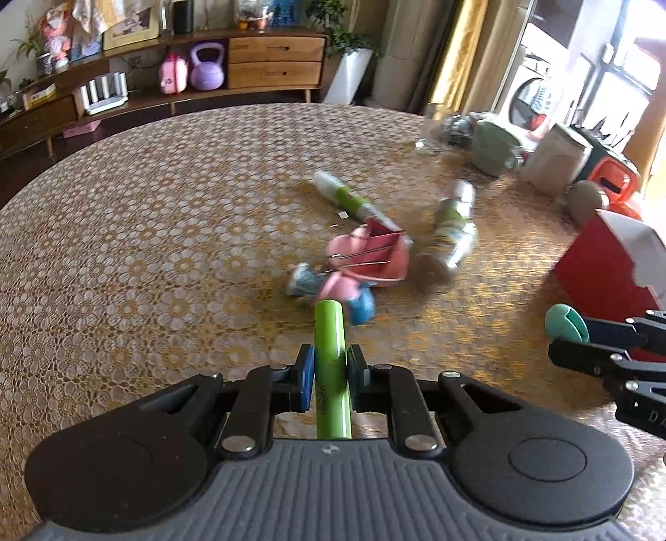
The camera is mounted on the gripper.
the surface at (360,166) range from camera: 41 centimeters
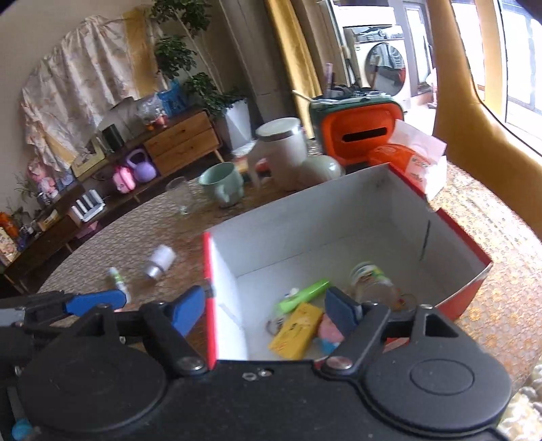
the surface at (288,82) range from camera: 153 centimeters
